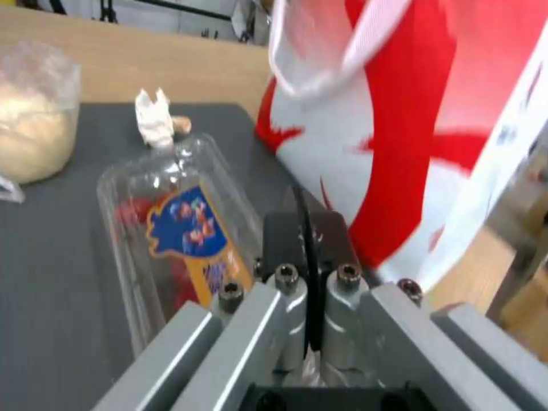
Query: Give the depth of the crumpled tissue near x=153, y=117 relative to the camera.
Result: 12.3 in
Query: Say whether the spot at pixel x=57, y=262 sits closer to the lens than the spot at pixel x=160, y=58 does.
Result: yes
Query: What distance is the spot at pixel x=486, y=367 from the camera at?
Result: 2.7 in
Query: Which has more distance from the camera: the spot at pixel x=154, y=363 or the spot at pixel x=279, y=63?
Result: the spot at pixel x=279, y=63
